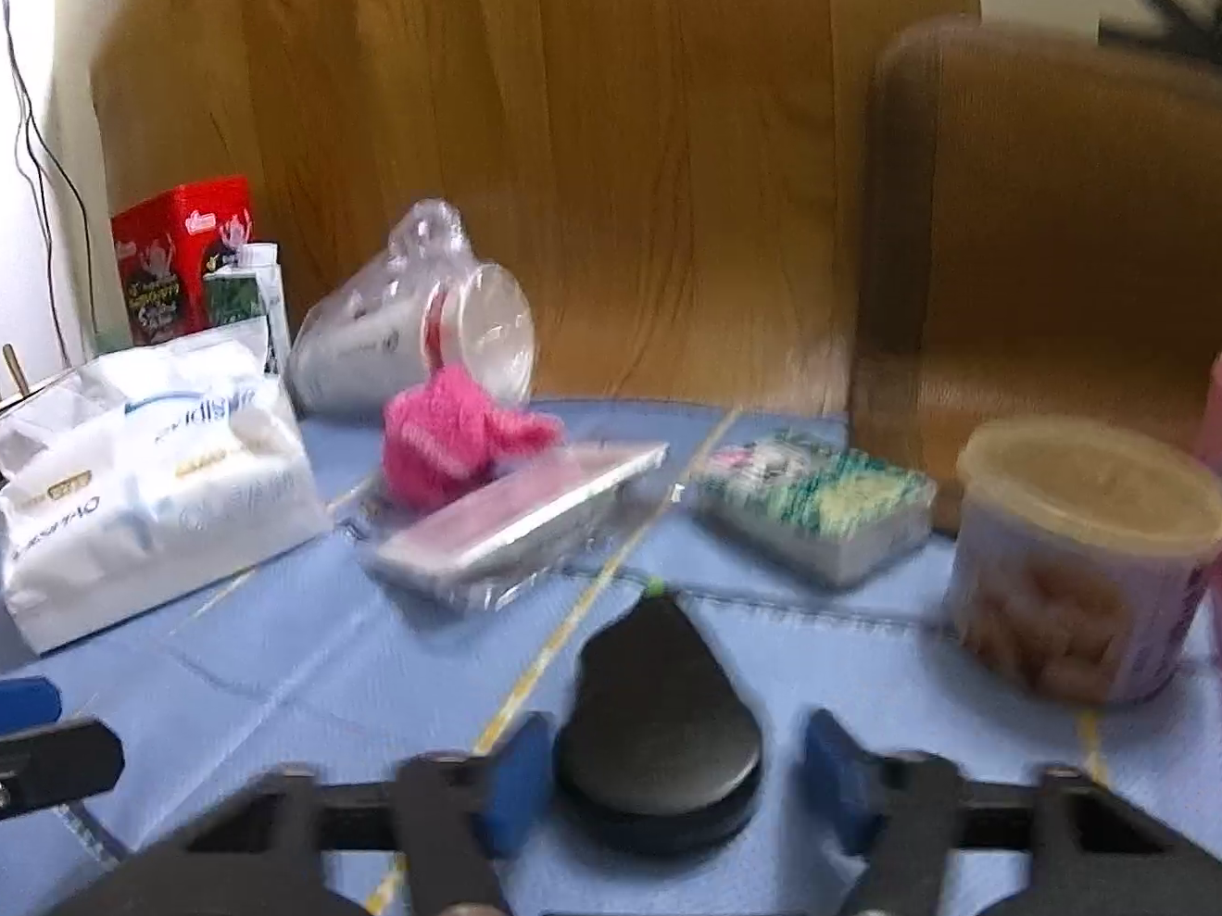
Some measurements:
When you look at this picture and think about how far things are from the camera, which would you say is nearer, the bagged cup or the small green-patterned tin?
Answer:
small green-patterned tin
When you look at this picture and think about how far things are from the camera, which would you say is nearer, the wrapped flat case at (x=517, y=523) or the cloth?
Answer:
wrapped flat case
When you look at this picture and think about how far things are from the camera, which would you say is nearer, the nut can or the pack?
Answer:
nut can
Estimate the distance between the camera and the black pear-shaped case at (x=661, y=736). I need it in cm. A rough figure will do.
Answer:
15
